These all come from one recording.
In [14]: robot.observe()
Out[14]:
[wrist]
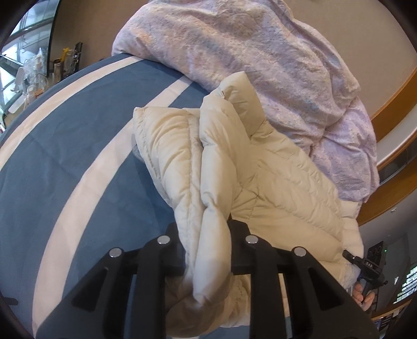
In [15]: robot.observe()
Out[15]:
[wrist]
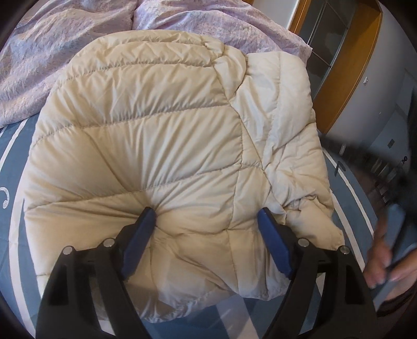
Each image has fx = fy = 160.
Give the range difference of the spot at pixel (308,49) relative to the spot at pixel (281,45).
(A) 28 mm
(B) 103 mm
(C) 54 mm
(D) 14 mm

(C)

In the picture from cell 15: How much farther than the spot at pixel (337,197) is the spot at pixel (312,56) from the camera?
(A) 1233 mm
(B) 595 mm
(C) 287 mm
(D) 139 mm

(B)

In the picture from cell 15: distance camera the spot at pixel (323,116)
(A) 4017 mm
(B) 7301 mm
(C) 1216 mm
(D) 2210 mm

(C)

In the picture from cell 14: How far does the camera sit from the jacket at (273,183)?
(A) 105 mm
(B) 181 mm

(B)

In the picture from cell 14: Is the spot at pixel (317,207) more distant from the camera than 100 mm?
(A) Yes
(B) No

(A)

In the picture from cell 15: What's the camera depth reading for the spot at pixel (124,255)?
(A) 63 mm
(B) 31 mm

(A)

